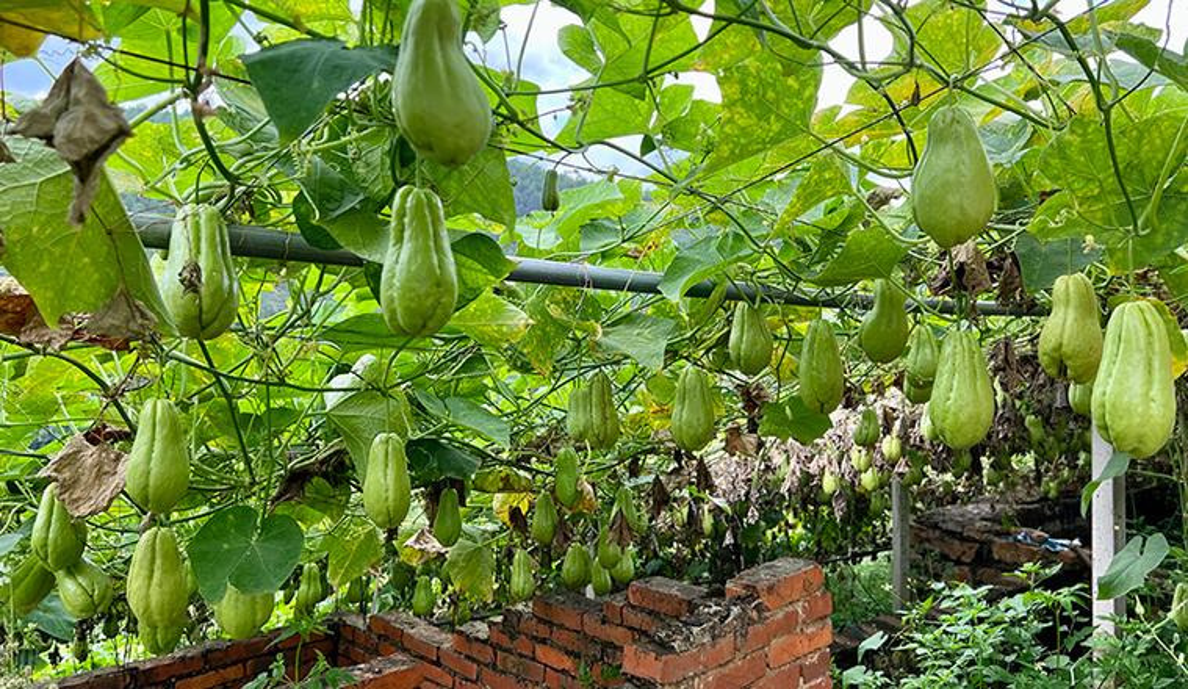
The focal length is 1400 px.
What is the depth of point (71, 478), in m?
1.66
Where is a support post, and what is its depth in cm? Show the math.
Location: (1105, 533)
Endpoints: (1096, 426), (1107, 633)
Size in pixels = sqrt((1107 - 1096)**2 + (633 - 426)**2) = 207 px
Real size ~ 48.9 cm
Depth = focal length * real size / size in pixels = 1400 * 48.9 / 207 = 330.7 cm
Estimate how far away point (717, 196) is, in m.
1.99
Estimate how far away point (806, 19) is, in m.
1.53
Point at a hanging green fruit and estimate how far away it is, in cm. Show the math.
Location: (1135, 382)
Endpoints: (1135, 458), (1137, 301)
Size in pixels = sqrt((1137 - 1135)**2 + (458 - 301)**2) = 157 px
Real size ~ 14.5 cm
Depth = focal length * real size / size in pixels = 1400 * 14.5 / 157 = 129.3 cm
